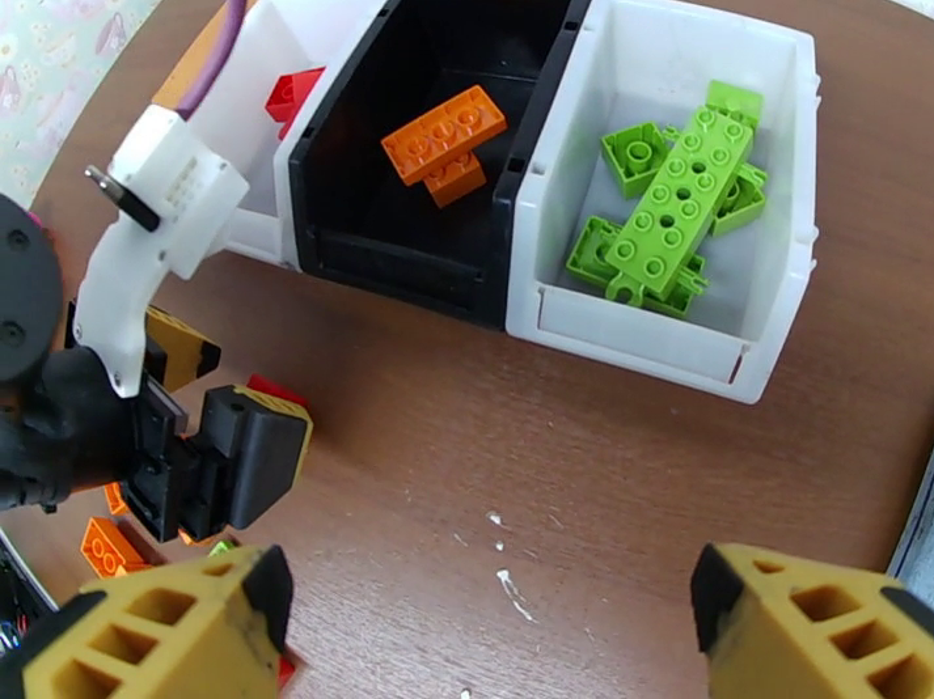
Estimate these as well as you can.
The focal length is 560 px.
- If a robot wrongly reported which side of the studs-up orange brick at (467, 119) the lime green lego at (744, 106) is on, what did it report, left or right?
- left
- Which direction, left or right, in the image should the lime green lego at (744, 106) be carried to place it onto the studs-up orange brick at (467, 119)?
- left
